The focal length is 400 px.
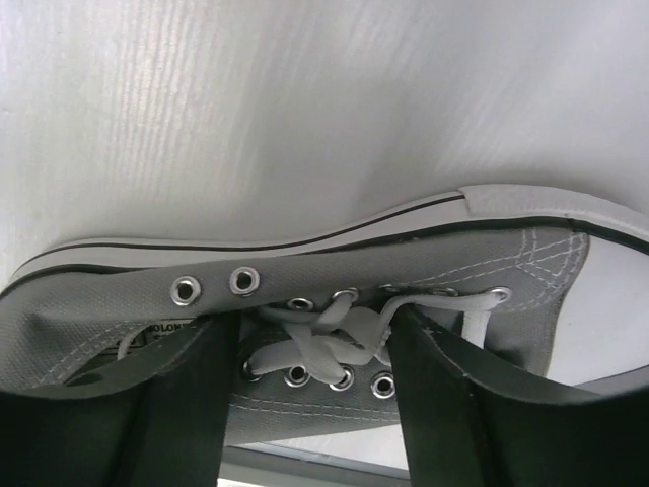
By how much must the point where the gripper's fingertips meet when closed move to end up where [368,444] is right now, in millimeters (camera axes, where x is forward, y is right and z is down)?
(76, 29, 93)

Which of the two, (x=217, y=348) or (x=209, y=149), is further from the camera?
(x=209, y=149)

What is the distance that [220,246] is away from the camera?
14.4cm

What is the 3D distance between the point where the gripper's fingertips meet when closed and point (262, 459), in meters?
0.147

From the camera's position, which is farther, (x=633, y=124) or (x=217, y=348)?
(x=633, y=124)

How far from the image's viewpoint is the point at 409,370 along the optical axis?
11.0 centimetres

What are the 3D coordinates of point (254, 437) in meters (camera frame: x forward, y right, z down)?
(0.136, -0.024, 0.066)

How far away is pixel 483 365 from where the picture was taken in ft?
0.260

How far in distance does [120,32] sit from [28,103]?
0.037 metres

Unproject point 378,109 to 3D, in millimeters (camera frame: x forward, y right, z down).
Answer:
(127, 17, -44)

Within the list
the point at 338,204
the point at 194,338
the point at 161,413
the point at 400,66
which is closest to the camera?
the point at 161,413

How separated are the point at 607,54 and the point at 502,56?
34 mm

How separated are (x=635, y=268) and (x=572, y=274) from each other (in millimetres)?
20

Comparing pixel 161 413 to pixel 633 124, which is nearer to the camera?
pixel 161 413

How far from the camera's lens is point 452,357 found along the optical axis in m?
0.085

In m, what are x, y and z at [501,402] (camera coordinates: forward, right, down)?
(0.054, 0.024, 0.021)

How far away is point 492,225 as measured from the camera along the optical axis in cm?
12.3

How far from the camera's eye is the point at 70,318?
117 millimetres

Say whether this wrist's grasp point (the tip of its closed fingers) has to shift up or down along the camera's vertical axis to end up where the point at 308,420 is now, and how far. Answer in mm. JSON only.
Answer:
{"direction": "down", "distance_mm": 39}

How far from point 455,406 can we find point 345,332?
0.057 meters

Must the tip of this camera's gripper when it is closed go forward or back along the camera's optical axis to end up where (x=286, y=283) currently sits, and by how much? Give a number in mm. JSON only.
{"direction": "back", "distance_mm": 31}

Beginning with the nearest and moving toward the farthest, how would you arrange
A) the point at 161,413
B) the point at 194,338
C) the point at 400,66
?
the point at 161,413 < the point at 194,338 < the point at 400,66

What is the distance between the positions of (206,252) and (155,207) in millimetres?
24

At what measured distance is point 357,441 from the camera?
223 mm

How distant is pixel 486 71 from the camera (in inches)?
4.85

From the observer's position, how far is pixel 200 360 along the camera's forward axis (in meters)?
0.093

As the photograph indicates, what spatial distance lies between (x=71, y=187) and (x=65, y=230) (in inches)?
0.72
